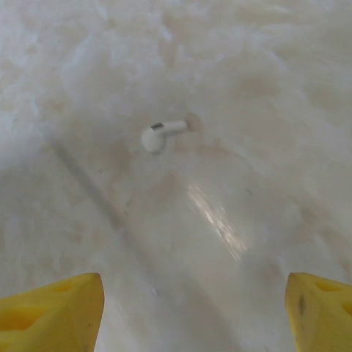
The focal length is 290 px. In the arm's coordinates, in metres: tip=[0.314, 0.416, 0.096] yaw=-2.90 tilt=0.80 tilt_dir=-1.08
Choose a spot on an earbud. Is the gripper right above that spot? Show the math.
Earbud: pixel (162, 135)
Going straight down, the gripper lands at: (228, 280)
Offset right in the picture: about -0.040 m
Offset up in the picture: about 0.093 m
Picture right, in the arm's axes = (cos(yaw), sin(yaw)) = (cos(-2.90), sin(-2.90)) = (-0.971, -0.239)
Picture up, in the arm's axes = (-sin(yaw), cos(yaw)) = (0.239, -0.971)
Move = offset right * picture right + offset up * picture up = -0.040 * (-0.971, -0.239) + 0.093 * (0.239, -0.971) = (0.061, -0.081) m
Target = tip + move = (0.314, 0.416) + (0.061, -0.081) = (0.375, 0.335) m
Length of the move = sqrt(0.061^2 + (-0.081)^2) = 0.101 m
Lined up (within 0.02 m)? 0.101 >= 0.02, so no
